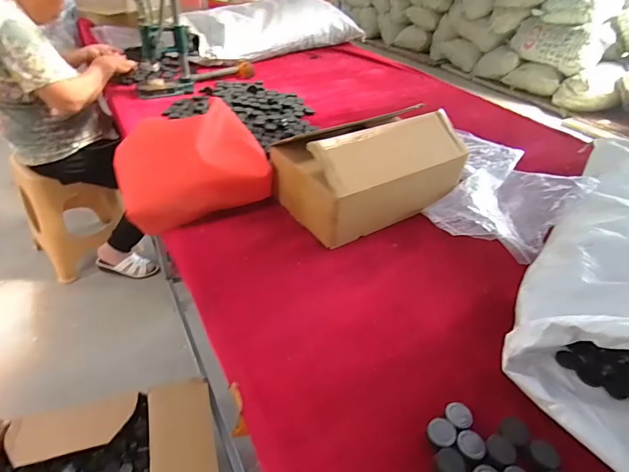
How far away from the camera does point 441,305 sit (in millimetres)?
648

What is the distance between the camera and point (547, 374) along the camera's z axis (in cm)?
53.0

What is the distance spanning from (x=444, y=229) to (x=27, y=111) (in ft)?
4.614

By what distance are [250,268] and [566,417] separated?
0.502m

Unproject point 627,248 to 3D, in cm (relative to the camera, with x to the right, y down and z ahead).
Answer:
(50.1, 1.9, 61.0)

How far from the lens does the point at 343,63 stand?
6.258 feet

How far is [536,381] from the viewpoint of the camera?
1.639ft

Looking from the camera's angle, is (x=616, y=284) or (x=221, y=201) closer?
(x=616, y=284)

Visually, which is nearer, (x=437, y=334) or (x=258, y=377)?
(x=258, y=377)

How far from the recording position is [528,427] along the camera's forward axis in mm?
470

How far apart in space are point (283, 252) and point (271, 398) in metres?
0.284

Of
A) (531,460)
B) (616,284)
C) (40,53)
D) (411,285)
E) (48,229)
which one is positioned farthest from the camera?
(48,229)

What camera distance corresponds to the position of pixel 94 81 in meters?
1.299

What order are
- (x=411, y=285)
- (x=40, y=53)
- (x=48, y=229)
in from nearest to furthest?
(x=411, y=285), (x=40, y=53), (x=48, y=229)

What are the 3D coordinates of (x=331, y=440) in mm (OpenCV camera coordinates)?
(21, 256, 478)

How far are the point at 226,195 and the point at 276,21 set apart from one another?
1.463m

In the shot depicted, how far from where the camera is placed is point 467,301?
65.7cm

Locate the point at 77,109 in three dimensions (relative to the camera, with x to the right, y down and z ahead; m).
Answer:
(-0.772, -0.411, 1.241)

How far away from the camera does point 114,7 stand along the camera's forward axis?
7.031ft

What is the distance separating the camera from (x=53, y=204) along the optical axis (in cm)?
154.5

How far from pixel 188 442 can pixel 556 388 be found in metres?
0.859

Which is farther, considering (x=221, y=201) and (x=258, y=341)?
(x=221, y=201)

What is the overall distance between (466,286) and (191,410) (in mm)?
795
